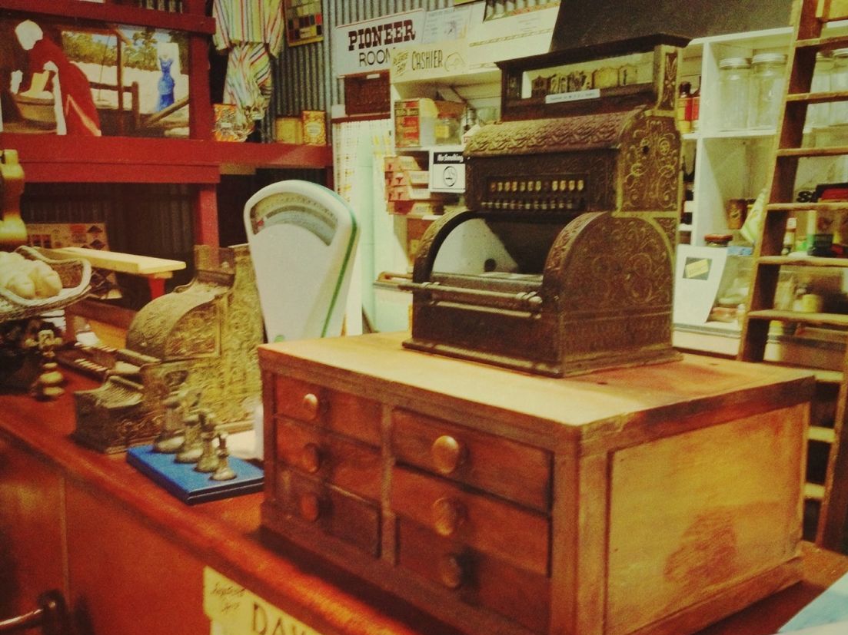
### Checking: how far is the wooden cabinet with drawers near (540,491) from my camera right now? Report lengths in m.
Roughly 2.073 metres from the viewpoint.

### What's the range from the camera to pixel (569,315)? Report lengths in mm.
2243 millimetres from the camera.

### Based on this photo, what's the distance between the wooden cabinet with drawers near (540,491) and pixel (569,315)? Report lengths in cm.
Around 33.8 centimetres, point to point.

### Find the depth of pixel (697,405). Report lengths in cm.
Approximately 215.3 centimetres.

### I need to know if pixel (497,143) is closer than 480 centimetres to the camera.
yep

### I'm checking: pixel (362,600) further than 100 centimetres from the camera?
yep

